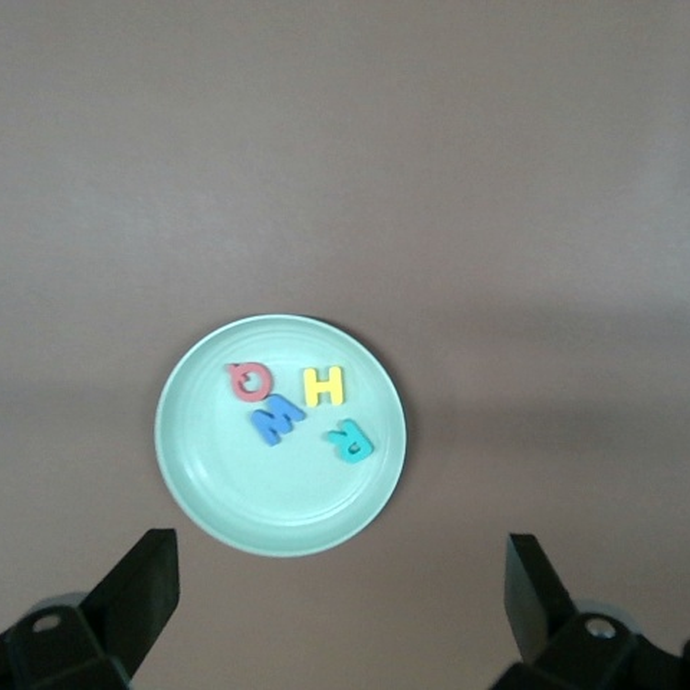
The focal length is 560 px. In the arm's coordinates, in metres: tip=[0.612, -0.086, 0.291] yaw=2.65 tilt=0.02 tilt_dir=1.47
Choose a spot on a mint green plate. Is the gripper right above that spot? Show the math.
Mint green plate: at (282, 499)
Spot straight below the gripper: (362, 387)
Error right in the image ≈ -0.070 m
Error up in the image ≈ -0.096 m
Image right, in the arm's axes = (cos(yaw), sin(yaw)) = (cos(2.65), sin(2.65)) = (-0.882, 0.472)
Image up, in the arm's axes = (-sin(yaw), cos(yaw)) = (-0.472, -0.882)
Move = error right · image right + error up · image up = -0.070 · (-0.882, 0.472) + (-0.096) · (-0.472, -0.882) = (0.107, 0.052) m
Goal = tip + move = (0.612, -0.086) + (0.107, 0.052) = (0.719, -0.034) m
Length of the move = √(0.107² + 0.052²) = 0.119 m
Lined up (within 0.02 m)? 0.119 ≥ 0.02, so no
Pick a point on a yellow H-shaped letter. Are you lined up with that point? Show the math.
Yellow H-shaped letter: at (314, 387)
Spot straight below the gripper: (362, 387)
Error right in the image ≈ -0.040 m
Error up in the image ≈ 0.000 m
Image right, in the arm's axes = (cos(yaw), sin(yaw)) = (cos(2.65), sin(2.65)) = (-0.882, 0.472)
Image up, in the arm's axes = (-sin(yaw), cos(yaw)) = (-0.472, -0.882)
Move = error right · image right + error up · image up = -0.040 · (-0.882, 0.472) + 0.000 · (-0.472, -0.882) = (0.035, -0.019) m
Goal = tip + move = (0.612, -0.086) + (0.035, -0.019) = (0.647, -0.105) m
Length of the move = √(0.035² + (-0.019)²) = 0.040 m
Lined up (within 0.02 m)? 0.040 ≥ 0.02, so no
